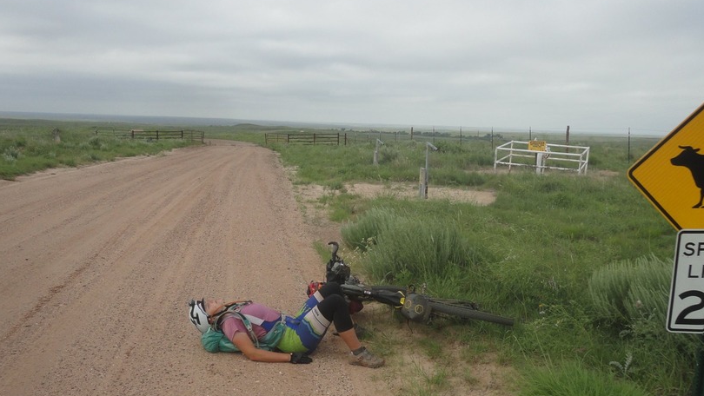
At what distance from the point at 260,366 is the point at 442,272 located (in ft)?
7.64

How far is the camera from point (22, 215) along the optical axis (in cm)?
974

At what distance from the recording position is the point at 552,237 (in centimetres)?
766

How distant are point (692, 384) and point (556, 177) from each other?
12.8 m

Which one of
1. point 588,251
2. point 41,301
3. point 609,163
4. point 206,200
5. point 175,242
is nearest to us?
point 41,301

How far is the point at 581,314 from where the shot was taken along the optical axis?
441 cm

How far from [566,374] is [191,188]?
12766 millimetres

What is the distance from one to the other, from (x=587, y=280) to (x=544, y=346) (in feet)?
4.36

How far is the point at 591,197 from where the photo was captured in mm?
11961

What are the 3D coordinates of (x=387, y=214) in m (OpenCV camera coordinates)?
(0.52, 0.24, 7.70)

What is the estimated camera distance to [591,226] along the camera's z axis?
8.69 metres

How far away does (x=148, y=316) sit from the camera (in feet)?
17.0

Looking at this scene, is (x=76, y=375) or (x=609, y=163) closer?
(x=76, y=375)

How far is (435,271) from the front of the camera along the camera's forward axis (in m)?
5.69

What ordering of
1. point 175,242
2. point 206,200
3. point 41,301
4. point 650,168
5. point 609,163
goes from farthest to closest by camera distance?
point 609,163 → point 206,200 → point 175,242 → point 41,301 → point 650,168

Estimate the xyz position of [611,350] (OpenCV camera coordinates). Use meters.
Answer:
(1.98, 1.17, 3.91)

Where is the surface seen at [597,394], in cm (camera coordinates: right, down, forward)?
(147, 118, 306)

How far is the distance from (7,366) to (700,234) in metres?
4.99

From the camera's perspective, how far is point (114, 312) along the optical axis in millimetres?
5247

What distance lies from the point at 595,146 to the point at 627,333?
47.7 metres

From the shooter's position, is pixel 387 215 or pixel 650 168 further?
pixel 387 215

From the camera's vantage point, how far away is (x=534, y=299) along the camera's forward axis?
4.96m

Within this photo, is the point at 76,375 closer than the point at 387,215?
Yes
